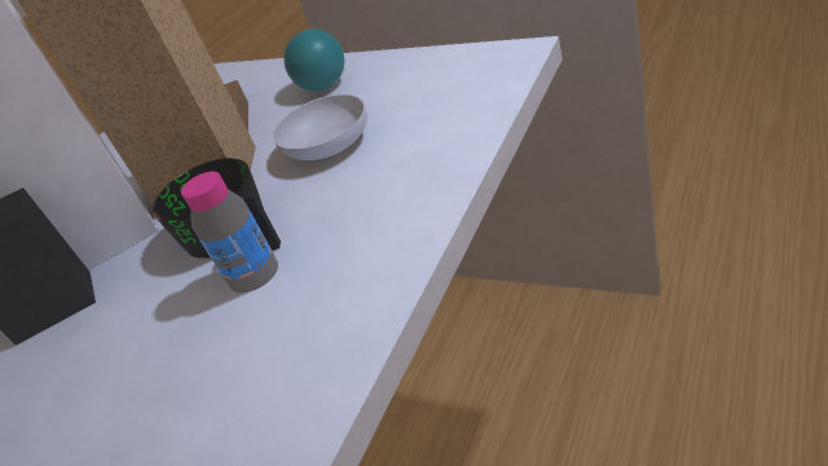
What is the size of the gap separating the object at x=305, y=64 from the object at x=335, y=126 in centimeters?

5.5 cm

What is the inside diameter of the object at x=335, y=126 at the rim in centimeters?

9.0 cm

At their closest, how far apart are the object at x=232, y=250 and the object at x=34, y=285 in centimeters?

12.4 cm

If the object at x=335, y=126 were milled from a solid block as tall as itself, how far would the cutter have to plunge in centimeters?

2.6 cm

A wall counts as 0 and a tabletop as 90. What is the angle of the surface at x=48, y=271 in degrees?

0°

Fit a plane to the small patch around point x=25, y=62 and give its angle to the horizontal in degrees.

90°

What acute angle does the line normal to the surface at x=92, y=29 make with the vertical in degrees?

90°

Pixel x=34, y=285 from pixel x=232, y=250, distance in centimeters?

17.7 cm

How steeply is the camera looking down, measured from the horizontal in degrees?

37°

